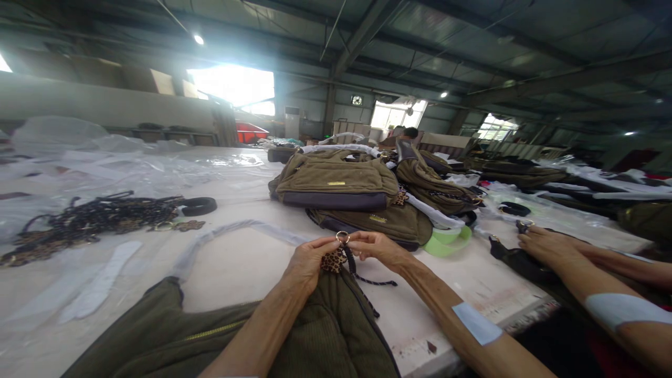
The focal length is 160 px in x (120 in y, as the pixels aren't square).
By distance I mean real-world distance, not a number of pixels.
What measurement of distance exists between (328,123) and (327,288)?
742.4cm

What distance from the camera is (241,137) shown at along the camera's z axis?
4918 millimetres

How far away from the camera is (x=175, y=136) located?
1869 mm

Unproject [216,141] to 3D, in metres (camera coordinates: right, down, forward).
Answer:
(-1.487, -0.759, 2.027)

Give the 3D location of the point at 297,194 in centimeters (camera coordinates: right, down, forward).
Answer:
(-10.0, 2.2, 41.5)

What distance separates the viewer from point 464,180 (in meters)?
1.03

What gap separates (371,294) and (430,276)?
4.62 inches

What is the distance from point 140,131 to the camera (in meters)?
1.72

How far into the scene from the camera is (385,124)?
7759 mm

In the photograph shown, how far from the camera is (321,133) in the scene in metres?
7.88

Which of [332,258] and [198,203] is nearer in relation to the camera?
[332,258]

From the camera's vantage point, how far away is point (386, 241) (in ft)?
1.01

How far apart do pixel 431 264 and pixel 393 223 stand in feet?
0.49

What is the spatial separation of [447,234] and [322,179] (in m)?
0.41

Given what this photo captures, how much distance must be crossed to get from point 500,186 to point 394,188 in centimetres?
106.3

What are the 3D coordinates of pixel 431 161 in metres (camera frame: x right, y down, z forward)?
(0.711, -0.257, 1.236)

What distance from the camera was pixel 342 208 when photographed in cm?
40.5

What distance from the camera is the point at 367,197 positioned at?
1.301 feet

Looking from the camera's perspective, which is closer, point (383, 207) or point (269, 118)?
point (383, 207)

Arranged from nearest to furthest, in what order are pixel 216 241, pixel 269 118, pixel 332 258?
1. pixel 332 258
2. pixel 216 241
3. pixel 269 118

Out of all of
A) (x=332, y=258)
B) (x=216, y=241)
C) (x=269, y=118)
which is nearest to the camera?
(x=332, y=258)

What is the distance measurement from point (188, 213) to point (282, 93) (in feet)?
22.70
